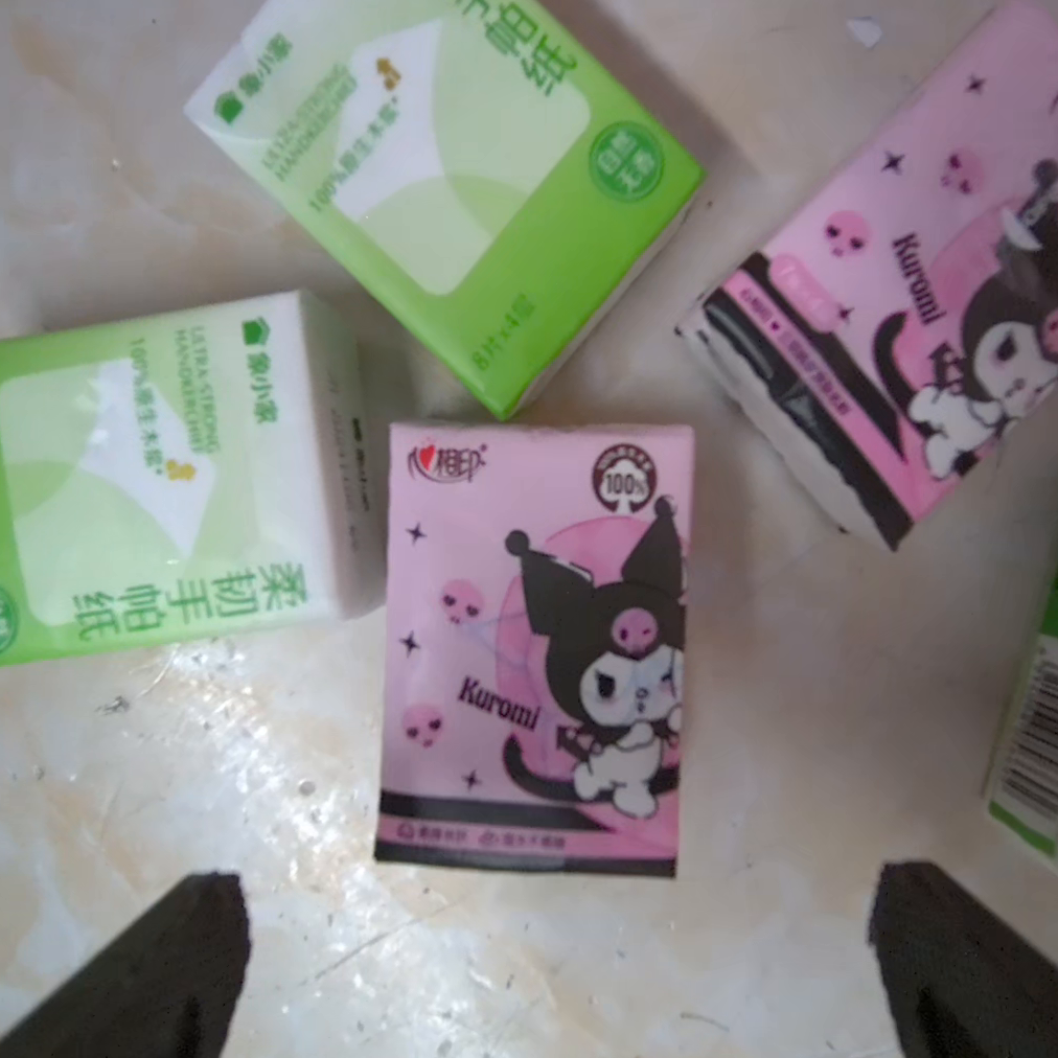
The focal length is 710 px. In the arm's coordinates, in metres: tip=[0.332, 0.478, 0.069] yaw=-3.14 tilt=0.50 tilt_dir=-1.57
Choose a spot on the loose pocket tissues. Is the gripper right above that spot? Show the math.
Loose pocket tissues: pixel (536, 647)
Where the gripper would land: (549, 853)
Gap right in the image ≈ -0.003 m
Gap up in the image ≈ 0.033 m
Image right, in the arm's axes = (cos(yaw), sin(yaw)) = (cos(-3.14), sin(-3.14)) = (-1.000, -0.002)
Image up, in the arm's axes = (-sin(yaw), cos(yaw)) = (0.002, -1.000)
Move = gap right × image right + gap up × image up = -0.003 × (-1.000, -0.002) + 0.033 × (0.002, -1.000) = (0.003, -0.033) m
Target = tip + move = (0.332, 0.478) + (0.003, -0.033) = (0.335, 0.445) m
Length of the move = √(0.003² + (-0.033)²) = 0.033 m
Lined up (within 0.02 m)? 0.033 ≥ 0.02, so no
